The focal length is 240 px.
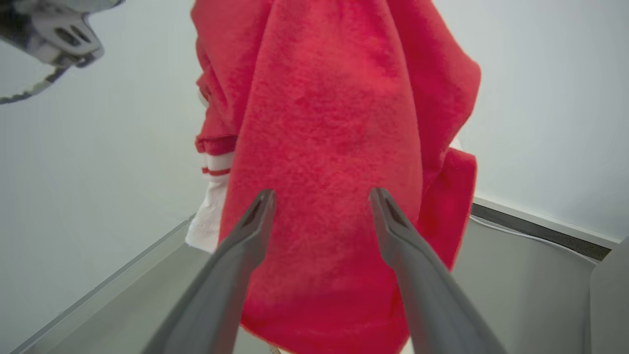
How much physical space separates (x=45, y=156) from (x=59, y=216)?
10.5cm

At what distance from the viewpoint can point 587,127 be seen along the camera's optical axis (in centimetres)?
37.9

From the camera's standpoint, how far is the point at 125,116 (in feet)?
1.419

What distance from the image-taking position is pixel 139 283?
484 millimetres

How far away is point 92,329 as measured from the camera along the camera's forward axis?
410 mm

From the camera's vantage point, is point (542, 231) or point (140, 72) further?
point (542, 231)

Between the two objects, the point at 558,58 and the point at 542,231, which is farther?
the point at 542,231

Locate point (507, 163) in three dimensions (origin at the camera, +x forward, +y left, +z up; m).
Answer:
(0.494, -0.396, 0.024)

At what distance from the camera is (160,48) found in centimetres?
43.5

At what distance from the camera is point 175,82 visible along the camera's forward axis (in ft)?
1.551

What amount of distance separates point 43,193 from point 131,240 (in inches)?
6.99

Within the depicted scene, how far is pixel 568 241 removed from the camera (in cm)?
47.5

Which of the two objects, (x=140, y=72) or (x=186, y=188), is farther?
(x=186, y=188)

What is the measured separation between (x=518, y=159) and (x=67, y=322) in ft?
2.987

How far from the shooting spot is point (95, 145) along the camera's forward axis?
406mm

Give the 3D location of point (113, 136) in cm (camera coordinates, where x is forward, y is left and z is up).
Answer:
(42.6, 36.3, 6.9)

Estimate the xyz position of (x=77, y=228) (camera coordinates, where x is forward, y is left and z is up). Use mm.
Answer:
(418, 428, -97)

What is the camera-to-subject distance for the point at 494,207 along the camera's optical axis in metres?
0.553

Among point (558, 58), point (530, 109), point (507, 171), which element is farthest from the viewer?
point (507, 171)

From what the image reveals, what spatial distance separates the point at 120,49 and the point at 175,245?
16.32 inches

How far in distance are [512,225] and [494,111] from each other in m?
0.270

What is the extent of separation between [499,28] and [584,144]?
9.61 inches

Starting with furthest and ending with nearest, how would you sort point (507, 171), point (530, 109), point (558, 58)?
point (507, 171), point (530, 109), point (558, 58)
